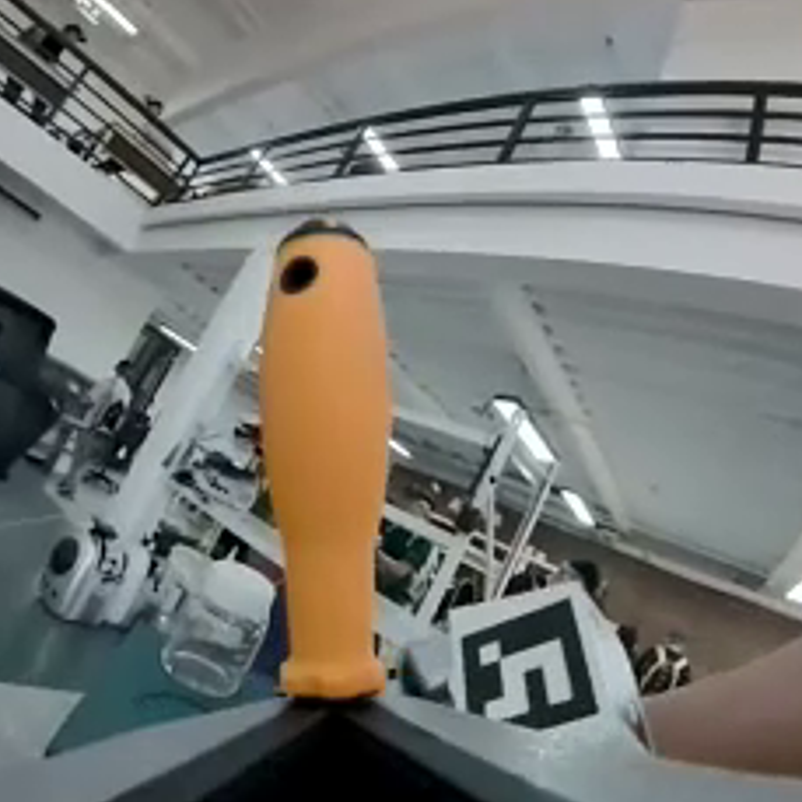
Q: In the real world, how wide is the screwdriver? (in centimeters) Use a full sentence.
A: In reality, the screwdriver is 2.6 cm wide.
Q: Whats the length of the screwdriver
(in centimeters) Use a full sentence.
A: Lengthwise, the screwdriver comes in at around 10.4 cm.
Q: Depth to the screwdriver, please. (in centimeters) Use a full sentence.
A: The camera sees the screwdriver at a depth of 10.7 cm.
